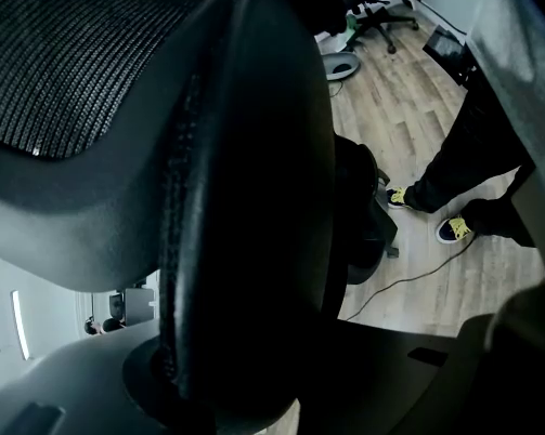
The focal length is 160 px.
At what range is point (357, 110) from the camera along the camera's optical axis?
1019 mm

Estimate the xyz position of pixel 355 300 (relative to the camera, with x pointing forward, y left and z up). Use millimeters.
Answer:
(841, -489, -459)

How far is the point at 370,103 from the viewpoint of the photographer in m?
0.952

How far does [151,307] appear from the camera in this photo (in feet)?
3.269

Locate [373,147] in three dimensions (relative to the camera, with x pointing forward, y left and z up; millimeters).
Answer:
(926, -628, 429)

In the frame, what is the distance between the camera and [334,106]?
45.18 inches

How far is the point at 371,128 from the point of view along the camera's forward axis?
37.10 inches

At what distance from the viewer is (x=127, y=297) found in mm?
877

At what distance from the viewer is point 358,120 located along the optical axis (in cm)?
100.7

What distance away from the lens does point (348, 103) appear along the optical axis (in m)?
1.070

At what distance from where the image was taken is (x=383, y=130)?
2.906ft
